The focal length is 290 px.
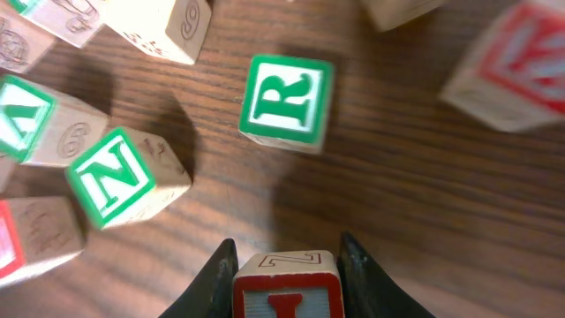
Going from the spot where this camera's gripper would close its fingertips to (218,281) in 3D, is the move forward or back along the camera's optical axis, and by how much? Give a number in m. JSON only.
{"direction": "back", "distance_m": 0.027}

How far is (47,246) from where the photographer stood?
124mm

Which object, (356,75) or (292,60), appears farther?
(356,75)

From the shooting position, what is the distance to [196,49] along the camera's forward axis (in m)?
0.138

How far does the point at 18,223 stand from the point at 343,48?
0.521 feet

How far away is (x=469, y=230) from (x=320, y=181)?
63 mm

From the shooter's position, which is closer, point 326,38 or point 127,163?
point 127,163

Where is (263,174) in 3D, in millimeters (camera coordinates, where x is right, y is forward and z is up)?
(-7, 131, -8)

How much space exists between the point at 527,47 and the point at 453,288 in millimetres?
92

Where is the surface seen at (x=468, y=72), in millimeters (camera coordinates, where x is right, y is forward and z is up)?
(67, 100, 30)

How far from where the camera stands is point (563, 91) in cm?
8.8

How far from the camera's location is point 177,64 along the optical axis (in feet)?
0.470

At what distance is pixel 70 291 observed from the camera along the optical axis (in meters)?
0.140

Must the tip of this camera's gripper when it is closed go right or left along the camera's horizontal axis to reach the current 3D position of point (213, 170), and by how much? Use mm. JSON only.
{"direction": "left", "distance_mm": 31}

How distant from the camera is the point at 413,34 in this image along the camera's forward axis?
0.418ft

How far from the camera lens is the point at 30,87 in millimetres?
119

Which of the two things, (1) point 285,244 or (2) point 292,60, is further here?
(1) point 285,244

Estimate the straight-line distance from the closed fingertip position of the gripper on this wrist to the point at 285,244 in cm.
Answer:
3.2

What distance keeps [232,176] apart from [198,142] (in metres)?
0.024

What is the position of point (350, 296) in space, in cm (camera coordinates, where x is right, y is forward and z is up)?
(1.9, 7.7, -3.7)

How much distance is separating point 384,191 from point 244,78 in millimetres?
83

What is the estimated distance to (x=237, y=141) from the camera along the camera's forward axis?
0.441 ft

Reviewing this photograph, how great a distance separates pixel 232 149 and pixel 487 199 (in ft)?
0.363

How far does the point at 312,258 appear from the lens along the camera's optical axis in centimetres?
8.8

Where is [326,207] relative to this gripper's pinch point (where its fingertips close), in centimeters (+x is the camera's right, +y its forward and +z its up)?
(2.0, 3.1, 1.3)
